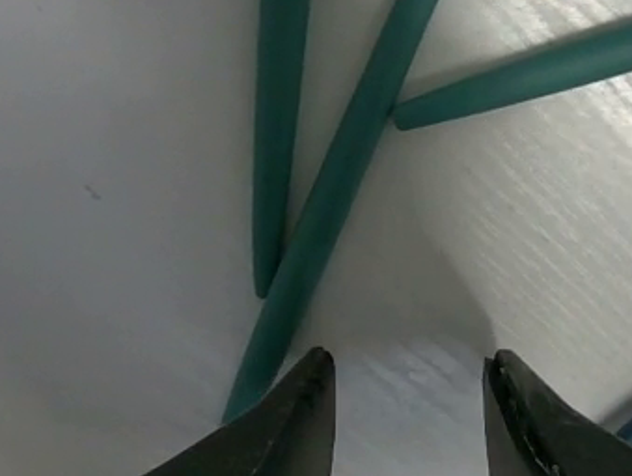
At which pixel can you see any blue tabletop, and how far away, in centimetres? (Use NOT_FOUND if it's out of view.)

NOT_FOUND

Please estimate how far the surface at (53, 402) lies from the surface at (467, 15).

about 11.9 cm

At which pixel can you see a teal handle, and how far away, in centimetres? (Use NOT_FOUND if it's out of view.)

(373, 114), 13.5 cm

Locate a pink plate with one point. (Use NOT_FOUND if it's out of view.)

NOT_FOUND

